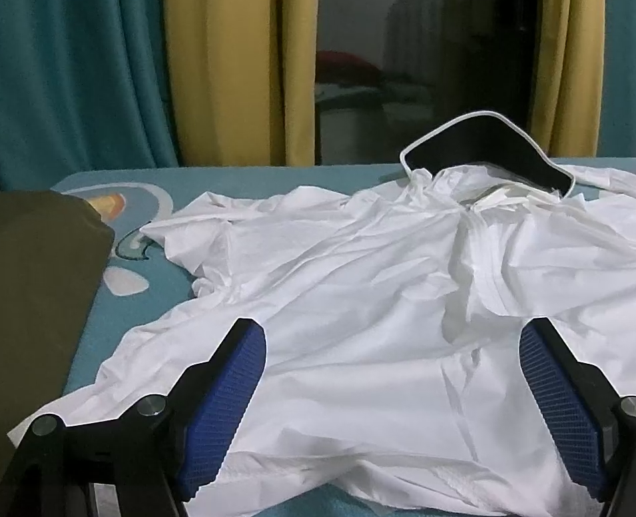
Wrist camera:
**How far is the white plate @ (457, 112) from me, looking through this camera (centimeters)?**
No white plate in view.

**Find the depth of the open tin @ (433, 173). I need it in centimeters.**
Not in frame.

